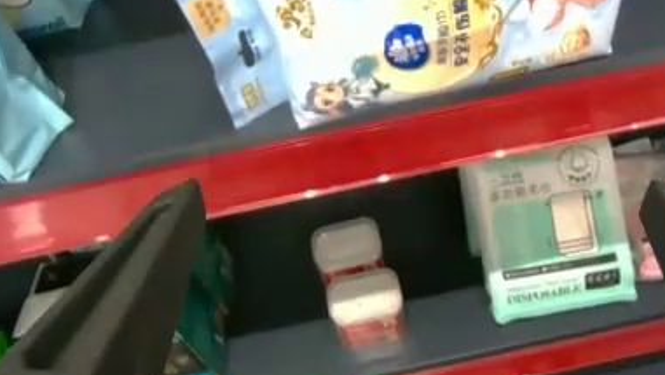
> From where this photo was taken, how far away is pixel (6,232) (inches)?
The depth is 15.0in.
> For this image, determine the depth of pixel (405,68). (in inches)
13.3in or so.
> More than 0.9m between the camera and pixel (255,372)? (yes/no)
no
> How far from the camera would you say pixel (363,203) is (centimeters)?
Depth: 81.2cm.
